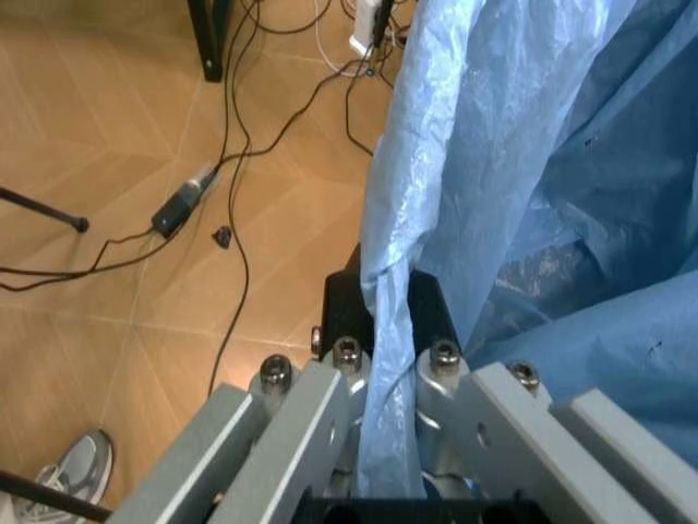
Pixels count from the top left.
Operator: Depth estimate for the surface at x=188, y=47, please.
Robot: Roughly 119.4 cm from the viewpoint.
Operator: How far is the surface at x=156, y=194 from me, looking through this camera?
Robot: Its depth is about 99.3 cm.
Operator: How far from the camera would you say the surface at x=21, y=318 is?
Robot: Close to 84.6 cm.
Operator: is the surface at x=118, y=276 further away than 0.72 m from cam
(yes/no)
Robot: yes
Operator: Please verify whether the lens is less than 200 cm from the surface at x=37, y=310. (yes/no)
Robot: yes
